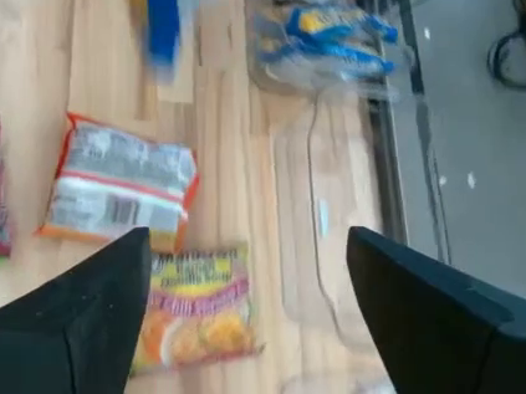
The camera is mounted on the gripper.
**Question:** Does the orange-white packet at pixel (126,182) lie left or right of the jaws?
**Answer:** Left, as far as I can tell.

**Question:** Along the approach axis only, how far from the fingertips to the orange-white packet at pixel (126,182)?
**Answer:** Roughly 25.4 cm ahead of the tips.

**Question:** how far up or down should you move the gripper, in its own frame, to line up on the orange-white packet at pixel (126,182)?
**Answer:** The gripper should go 8.4 cm down.

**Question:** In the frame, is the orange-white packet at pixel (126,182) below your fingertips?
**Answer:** No.

